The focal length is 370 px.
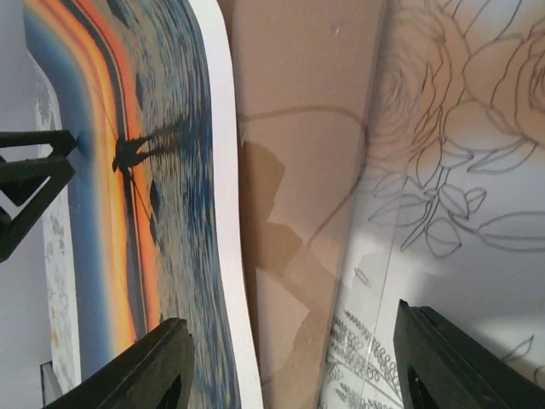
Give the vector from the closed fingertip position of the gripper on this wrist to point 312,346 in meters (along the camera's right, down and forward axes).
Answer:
(0.008, 0.013, 0.028)

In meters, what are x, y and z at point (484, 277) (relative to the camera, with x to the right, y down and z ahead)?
(0.049, 0.017, 0.082)

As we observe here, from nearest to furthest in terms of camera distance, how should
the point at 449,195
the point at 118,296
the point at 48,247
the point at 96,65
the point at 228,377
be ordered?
the point at 449,195, the point at 228,377, the point at 96,65, the point at 118,296, the point at 48,247

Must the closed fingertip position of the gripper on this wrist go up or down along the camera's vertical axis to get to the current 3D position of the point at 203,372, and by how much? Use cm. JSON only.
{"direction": "down", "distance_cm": 4.5}

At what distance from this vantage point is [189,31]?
0.149 meters

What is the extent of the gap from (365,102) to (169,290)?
0.145 meters

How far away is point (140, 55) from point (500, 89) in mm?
170

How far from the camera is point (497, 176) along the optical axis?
7.8cm

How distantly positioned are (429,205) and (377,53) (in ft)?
0.140

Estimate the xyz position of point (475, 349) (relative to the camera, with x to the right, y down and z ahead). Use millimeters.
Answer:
(36, 26, 63)

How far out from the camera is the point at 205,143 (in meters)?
0.148

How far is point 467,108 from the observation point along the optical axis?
0.267 ft

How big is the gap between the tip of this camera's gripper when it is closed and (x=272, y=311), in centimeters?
4.2

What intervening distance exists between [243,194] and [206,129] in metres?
0.030

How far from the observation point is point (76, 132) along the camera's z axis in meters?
0.308

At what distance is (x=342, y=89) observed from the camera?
104 millimetres

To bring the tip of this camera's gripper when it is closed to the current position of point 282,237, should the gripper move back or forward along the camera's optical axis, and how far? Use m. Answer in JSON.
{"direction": "forward", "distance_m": 0.034}

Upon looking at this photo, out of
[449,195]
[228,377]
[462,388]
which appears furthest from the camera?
[228,377]

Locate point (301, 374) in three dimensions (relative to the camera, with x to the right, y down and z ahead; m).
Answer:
(0.010, 0.060, 0.128)

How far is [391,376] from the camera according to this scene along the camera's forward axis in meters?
0.103

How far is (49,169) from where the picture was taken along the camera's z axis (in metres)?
0.264

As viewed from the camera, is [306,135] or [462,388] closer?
[462,388]

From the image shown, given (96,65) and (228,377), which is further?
(96,65)

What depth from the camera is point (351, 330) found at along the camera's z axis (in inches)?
4.44

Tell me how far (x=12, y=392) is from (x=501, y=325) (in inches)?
29.47

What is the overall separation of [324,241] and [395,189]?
29mm

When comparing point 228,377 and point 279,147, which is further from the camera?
point 228,377
